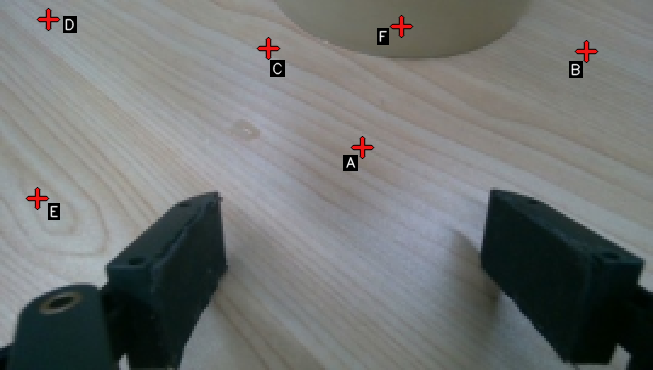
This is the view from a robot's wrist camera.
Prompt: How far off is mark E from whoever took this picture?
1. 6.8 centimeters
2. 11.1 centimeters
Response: 2

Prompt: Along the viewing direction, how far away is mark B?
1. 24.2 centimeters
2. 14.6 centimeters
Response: 2

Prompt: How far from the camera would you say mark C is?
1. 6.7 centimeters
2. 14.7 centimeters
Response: 2

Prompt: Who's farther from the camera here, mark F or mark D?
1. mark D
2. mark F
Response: 1

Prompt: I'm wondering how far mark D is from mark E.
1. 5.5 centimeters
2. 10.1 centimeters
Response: 2

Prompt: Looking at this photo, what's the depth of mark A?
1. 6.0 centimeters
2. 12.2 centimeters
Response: 2

